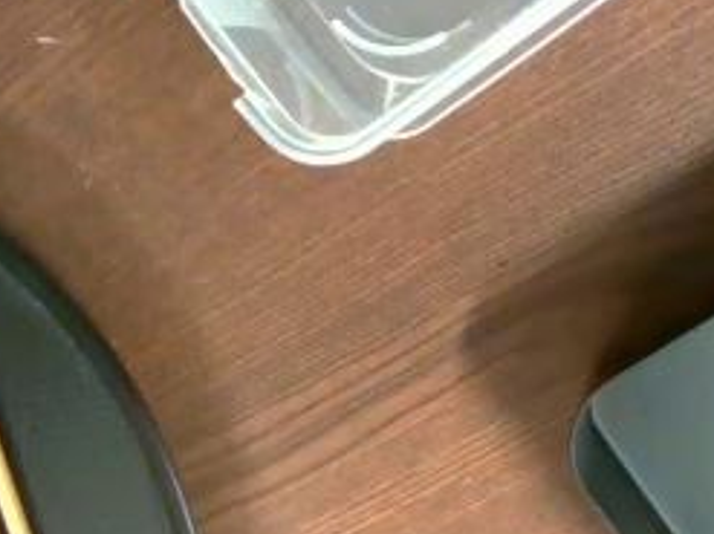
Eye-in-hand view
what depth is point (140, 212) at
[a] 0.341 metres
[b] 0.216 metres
a
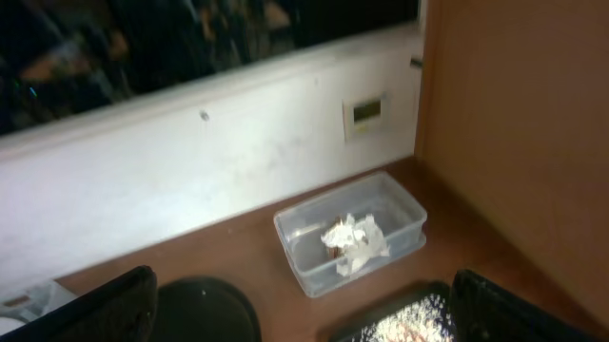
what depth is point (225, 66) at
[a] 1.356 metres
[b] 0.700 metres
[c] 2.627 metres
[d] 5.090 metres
b
